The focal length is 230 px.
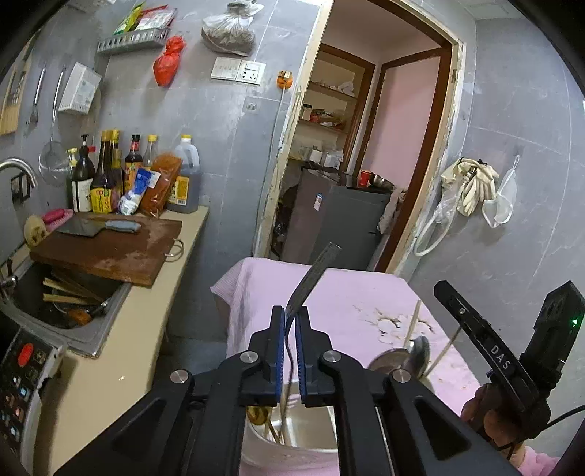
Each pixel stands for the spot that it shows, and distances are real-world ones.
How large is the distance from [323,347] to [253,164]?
74.8 cm

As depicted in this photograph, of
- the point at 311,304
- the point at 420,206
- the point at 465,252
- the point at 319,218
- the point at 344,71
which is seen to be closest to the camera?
the point at 311,304

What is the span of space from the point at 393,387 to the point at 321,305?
0.403 meters

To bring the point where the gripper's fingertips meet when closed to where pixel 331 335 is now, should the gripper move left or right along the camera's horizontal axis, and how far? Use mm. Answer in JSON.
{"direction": "right", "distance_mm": 78}

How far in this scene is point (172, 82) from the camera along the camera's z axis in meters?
0.511

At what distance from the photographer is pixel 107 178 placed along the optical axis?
1.552 feet

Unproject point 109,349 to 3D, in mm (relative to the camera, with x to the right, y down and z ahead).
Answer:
(-255, 133, 223)

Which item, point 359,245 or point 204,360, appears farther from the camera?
point 359,245

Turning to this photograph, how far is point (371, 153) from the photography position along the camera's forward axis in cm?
169.1

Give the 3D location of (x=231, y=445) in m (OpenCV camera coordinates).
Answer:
(-0.015, 0.048, 0.040)

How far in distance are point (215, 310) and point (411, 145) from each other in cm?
154.3

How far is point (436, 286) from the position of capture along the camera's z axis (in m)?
0.178

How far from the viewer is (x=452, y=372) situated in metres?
0.335

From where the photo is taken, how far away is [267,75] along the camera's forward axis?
0.571 m

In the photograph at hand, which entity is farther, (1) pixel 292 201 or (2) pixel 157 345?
(1) pixel 292 201

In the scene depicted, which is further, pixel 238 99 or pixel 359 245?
pixel 359 245

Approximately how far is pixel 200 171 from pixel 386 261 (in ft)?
3.352

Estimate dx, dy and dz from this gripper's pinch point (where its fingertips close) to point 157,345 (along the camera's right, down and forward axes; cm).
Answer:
(-19.1, 9.6, 14.0)

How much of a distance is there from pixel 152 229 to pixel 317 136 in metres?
1.931

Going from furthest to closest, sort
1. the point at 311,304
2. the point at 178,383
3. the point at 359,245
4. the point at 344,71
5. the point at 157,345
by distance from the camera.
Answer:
the point at 344,71 → the point at 359,245 → the point at 311,304 → the point at 157,345 → the point at 178,383

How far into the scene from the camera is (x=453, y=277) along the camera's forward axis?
33.22 inches

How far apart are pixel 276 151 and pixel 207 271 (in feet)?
1.806

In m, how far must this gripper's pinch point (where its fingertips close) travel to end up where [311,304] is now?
0.331

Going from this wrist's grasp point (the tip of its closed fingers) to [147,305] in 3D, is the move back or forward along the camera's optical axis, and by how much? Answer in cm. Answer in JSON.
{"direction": "forward", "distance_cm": 18.9}

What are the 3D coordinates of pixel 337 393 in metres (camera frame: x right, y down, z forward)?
(0.016, 0.046, 0.064)

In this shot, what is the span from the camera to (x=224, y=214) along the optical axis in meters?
0.800

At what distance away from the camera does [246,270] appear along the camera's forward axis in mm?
492
